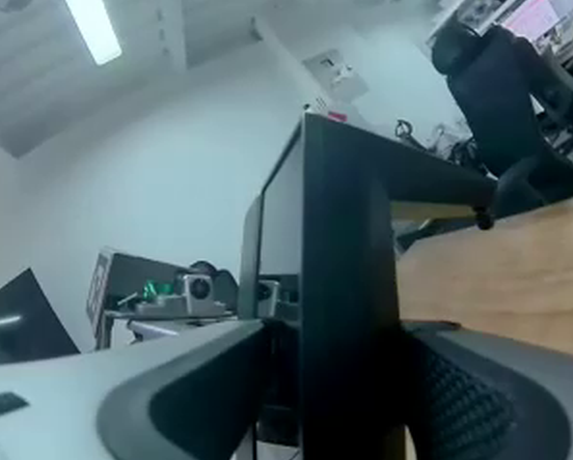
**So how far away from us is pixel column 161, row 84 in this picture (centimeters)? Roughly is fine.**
About 250 cm.

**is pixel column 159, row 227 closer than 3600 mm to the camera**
Yes.

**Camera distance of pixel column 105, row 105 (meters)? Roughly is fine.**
About 2.37 m.

